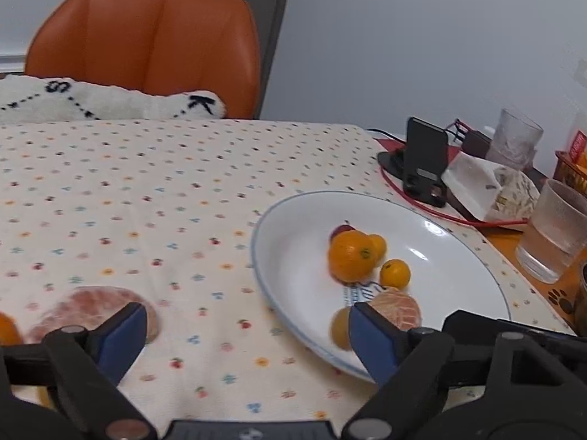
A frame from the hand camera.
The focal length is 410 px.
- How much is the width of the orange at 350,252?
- 0.037 meters
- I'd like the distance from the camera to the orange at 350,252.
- 0.300 meters
